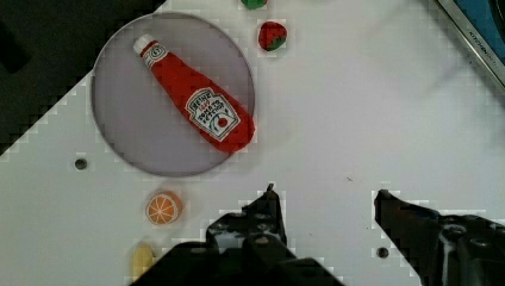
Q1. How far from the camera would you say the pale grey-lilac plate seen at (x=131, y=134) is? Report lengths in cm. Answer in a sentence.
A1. From where the picture was taken, the pale grey-lilac plate seen at (x=131, y=134) is about 54 cm away.

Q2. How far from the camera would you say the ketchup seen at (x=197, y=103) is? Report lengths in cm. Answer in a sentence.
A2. From where the picture was taken, the ketchup seen at (x=197, y=103) is about 50 cm away.

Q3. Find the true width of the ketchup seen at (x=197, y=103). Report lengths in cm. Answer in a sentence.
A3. The width across the ketchup seen at (x=197, y=103) works out to 6 cm.

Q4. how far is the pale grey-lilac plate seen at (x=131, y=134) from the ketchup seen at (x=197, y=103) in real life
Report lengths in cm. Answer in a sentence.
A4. A straight line from the ketchup seen at (x=197, y=103) to the pale grey-lilac plate seen at (x=131, y=134) would be 12 cm long.

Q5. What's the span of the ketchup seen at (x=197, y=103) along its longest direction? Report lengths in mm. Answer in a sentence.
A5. In the real world, the longest dimension of the ketchup seen at (x=197, y=103) is about 211 mm.

